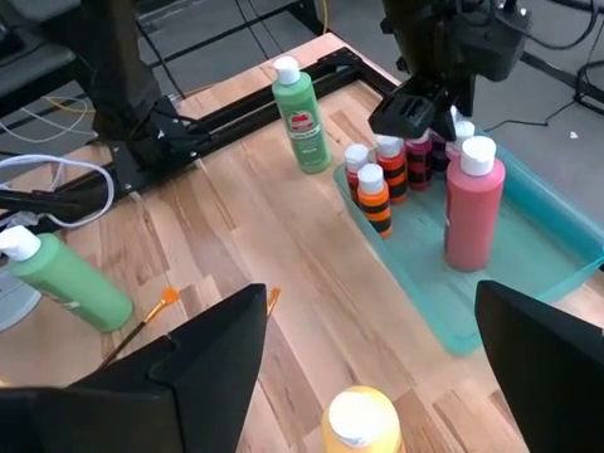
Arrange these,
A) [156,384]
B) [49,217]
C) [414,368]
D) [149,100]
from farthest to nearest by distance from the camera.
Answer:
[49,217], [149,100], [414,368], [156,384]

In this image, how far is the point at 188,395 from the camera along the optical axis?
0.208 ft

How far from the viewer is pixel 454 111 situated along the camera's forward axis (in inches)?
16.98

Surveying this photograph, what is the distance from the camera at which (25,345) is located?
0.529 metres

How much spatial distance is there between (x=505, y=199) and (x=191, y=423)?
49.1 cm

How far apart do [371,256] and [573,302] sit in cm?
21.8

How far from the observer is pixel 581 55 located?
183.1 centimetres

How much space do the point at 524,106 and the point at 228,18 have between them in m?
2.130

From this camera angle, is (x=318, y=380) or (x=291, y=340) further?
(x=291, y=340)

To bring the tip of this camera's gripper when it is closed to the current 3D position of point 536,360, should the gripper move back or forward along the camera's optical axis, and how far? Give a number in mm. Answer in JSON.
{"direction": "back", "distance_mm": 32}

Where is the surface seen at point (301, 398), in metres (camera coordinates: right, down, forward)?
(0.000, 0.170, 0.403)

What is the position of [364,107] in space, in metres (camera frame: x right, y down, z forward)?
(0.102, -0.192, 0.651)

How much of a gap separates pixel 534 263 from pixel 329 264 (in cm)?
23.0

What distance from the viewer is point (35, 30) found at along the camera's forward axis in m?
0.941

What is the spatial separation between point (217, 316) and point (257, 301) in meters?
0.013

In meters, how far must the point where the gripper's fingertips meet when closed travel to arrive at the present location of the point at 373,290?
0.356

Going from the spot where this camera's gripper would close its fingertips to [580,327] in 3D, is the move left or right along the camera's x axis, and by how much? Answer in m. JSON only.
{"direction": "right", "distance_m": 0.031}

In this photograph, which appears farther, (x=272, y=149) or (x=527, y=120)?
(x=527, y=120)

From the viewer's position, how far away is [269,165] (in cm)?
62.2

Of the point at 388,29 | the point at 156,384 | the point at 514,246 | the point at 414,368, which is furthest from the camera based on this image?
the point at 514,246

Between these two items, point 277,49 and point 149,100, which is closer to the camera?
point 149,100

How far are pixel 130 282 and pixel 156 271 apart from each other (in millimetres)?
36

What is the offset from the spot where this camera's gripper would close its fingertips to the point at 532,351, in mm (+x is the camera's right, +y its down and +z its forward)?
(25, 6, -31)

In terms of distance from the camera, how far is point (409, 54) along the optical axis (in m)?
0.360

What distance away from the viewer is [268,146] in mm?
652

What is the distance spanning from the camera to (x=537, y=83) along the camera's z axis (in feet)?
5.872

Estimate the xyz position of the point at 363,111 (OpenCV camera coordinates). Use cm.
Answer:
(9.9, -18.5, 64.7)
